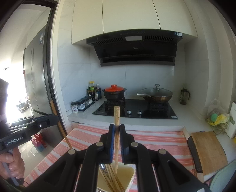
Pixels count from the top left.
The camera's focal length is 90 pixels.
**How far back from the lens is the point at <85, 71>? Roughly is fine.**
107 cm

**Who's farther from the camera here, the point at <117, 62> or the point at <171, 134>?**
The point at <117, 62>

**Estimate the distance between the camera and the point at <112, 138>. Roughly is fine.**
9 cm

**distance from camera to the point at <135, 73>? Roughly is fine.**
105 cm

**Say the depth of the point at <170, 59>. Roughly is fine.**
79 cm

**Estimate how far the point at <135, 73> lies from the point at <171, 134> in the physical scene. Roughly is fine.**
80 cm

